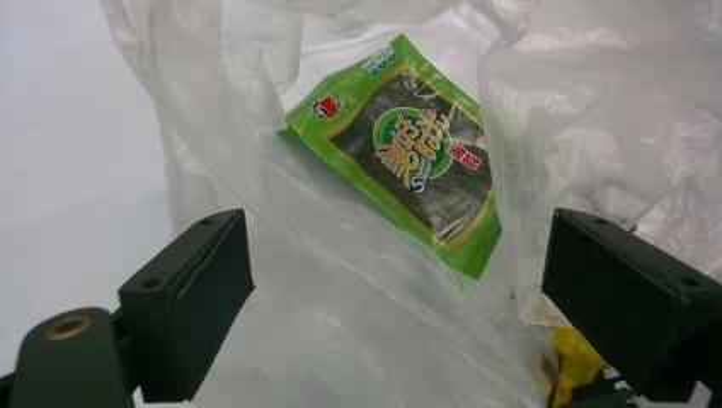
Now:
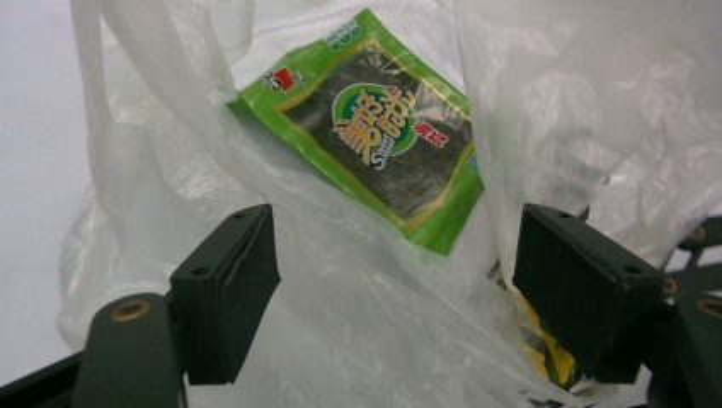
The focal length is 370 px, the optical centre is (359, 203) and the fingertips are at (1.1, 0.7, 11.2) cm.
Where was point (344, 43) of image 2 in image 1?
[382, 69]
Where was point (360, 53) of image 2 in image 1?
[395, 77]
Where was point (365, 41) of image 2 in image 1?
[400, 66]
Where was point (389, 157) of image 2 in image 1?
[427, 180]
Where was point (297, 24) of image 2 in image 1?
[334, 49]
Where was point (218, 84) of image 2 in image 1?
[273, 119]
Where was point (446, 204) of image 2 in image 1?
[483, 226]
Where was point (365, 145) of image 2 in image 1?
[405, 169]
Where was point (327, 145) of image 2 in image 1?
[371, 170]
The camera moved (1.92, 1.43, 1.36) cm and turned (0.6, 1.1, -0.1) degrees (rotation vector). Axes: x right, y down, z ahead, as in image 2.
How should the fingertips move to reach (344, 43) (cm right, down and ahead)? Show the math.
In image 1: (382, 69)
Lens distortion: small
With the camera's turn undone = (382, 69) rotated by (-0.6, -1.1, 0.1) degrees = (375, 74)
Shift in x = 375 − 344 = 31 px
Pixels from centre = 375 − 359 = 16 px
Depth = (focal length × move right − pixels from centre × move ahead) / shift = (370 × 1.92 − 16 × 1.36) / 31 = (710.4 − 21.76) / 31 = 688.64 / 31 = 22.2 cm
Right of the camera = (x − centre x) × depth / focal length = (344 − 359) × 22.2 / 370 = -0.9 cm
Down from the camera = (y − centre y) × depth / focal length = (43 − 203) × 22.2 / 370 = -9.6 cm
Offset = (right, down, depth) − fingertips = (-0.9, -9.6, 22.2) − (1.1, 0.7, 11.2) = (-2.0, -10.3, 11.0) cm
Between the fingers? no
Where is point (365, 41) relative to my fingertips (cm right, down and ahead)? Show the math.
In image 1: (400, 66)
Lens distortion: small
With the camera's turn undone = (400, 66) rotated by (-0.6, -1.1, 0.1) degrees = (393, 71)
Shift in y = 71 − 41 = 30 px
Pixels from centre = 71 − 203 = -132 px
Depth = (focal length × move down − pixels from centre × move ahead) / shift = (370 × 1.43 − (-132) × 1.36) / 30 = (529.1 − (-179.52)) / 30 = 708.62 / 30 = 23.6 cm
Right of the camera = (x − centre x) × depth / focal length = (365 − 359) × 23.6 / 370 = 0.4 cm
Down from the camera = (y − centre y) × depth / focal length = (41 − 203) × 23.6 / 370 = -10.3 cm
Offset = (right, down, depth) − fingertips = (0.4, -10.3, 23.6) − (1.1, 0.7, 11.2) = (-0.7, -11.0, 12.4) cm
Between the fingers? no
